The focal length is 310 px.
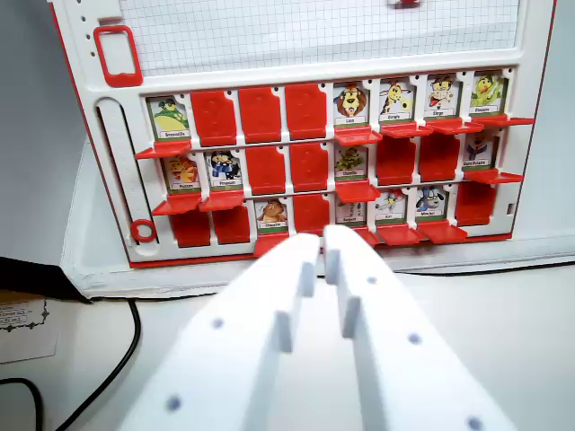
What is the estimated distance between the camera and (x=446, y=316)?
0.26 metres

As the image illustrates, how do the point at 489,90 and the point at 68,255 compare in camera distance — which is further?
the point at 68,255

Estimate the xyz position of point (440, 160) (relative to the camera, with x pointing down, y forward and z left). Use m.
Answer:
(-0.033, 0.234, -0.114)

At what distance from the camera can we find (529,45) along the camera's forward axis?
8.12 inches

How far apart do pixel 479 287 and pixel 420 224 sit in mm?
78

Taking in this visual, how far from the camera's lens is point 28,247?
237 millimetres

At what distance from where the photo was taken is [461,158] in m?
0.23

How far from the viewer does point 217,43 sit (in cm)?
20.2

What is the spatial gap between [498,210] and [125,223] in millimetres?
297

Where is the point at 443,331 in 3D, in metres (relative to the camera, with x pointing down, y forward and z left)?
(0.102, 0.249, -0.123)

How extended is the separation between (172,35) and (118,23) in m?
0.03

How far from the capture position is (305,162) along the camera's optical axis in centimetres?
23.0

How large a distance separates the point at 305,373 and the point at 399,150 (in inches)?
7.32

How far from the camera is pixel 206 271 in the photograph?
0.26 metres

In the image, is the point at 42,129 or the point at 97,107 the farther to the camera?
the point at 42,129

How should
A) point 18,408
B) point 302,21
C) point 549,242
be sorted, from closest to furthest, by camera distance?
point 302,21 < point 18,408 < point 549,242

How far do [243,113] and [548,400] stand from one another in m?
0.31

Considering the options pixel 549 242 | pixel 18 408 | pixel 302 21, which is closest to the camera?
pixel 302 21

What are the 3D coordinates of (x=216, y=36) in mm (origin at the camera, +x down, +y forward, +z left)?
(-108, 200, 46)

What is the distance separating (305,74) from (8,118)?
22.2 centimetres

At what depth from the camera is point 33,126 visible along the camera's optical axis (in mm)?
255

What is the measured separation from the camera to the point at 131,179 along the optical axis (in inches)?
9.17

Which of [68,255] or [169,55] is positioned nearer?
[169,55]
